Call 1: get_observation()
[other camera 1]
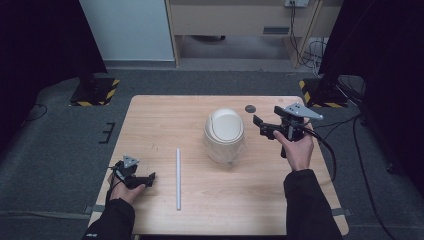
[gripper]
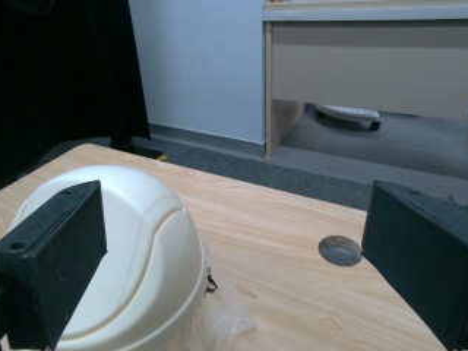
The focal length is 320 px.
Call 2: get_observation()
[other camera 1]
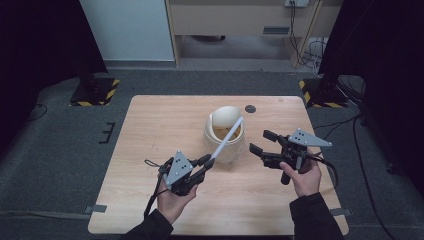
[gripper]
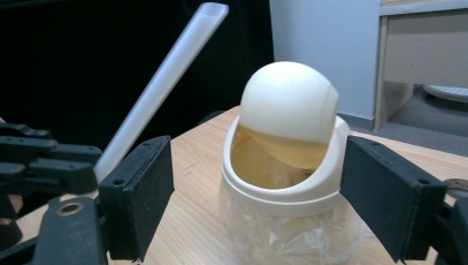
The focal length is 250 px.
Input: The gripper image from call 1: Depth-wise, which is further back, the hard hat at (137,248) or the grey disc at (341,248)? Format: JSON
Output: {"value": "grey disc"}
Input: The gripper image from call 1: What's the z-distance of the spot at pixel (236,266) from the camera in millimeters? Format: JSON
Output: {"value_mm": 374}
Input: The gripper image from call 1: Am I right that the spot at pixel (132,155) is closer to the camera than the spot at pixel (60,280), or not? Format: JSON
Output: {"value": false}
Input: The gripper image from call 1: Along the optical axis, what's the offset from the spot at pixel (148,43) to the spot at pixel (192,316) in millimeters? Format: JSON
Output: {"value_mm": -1484}
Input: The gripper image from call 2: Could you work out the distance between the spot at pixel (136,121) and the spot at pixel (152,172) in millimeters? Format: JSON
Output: {"value_mm": 98}
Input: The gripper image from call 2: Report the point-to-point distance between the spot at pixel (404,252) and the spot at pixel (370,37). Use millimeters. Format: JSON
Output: {"value_mm": 1553}
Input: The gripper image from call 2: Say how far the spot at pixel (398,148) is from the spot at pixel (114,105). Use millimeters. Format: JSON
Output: {"value_mm": 1281}
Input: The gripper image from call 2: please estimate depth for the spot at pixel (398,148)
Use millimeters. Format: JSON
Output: {"value_mm": 443}
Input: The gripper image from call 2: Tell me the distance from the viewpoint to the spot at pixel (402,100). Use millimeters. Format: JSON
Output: {"value_mm": 1707}
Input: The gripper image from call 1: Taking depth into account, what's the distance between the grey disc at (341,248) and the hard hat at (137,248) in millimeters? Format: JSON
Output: {"value_mm": 292}
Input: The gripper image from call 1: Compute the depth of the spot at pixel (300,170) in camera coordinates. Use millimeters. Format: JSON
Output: {"value_mm": 1579}
